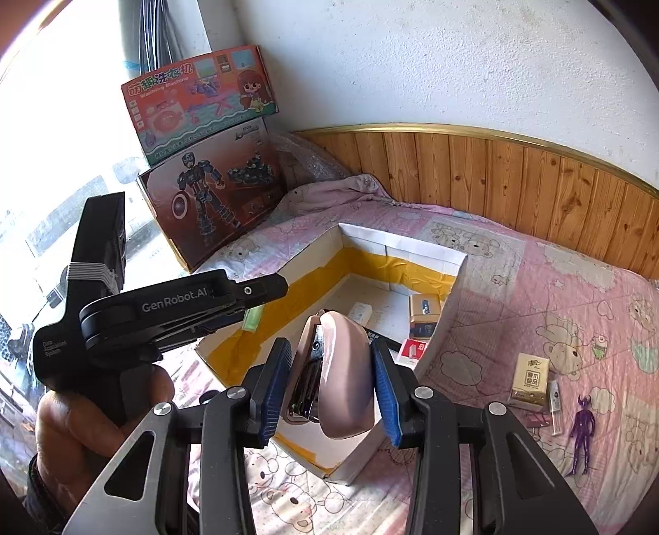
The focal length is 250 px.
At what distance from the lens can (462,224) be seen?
547mm

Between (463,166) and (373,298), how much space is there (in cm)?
39.1

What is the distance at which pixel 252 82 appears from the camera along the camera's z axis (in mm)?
624

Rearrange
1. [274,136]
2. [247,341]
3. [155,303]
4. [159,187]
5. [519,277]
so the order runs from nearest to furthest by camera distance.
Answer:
1. [155,303]
2. [247,341]
3. [519,277]
4. [159,187]
5. [274,136]

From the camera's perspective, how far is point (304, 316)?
0.43m

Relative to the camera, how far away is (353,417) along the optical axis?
0.09m

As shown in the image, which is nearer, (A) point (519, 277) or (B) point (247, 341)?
(B) point (247, 341)

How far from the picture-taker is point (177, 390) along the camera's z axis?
0.37 metres

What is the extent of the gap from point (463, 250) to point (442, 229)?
90 millimetres

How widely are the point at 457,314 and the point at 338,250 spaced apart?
0.757 ft

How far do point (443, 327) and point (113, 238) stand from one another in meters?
0.32

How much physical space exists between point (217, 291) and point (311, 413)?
0.08 metres

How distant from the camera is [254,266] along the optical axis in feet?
2.00

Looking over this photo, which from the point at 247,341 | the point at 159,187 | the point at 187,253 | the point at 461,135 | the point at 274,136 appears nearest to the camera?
the point at 247,341

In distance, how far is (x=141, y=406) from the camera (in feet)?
0.33

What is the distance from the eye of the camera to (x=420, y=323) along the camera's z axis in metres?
0.33

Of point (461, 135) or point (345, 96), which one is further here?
point (345, 96)

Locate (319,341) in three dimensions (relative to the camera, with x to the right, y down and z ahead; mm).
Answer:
(-5, 31, 125)

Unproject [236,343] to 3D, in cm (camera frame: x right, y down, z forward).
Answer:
(-12.9, 9.0, 33.0)

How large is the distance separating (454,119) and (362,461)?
0.65 metres

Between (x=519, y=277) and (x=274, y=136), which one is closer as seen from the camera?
(x=519, y=277)

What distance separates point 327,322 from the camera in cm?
12.2

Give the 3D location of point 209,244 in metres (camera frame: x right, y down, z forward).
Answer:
(-0.356, -0.103, 0.694)
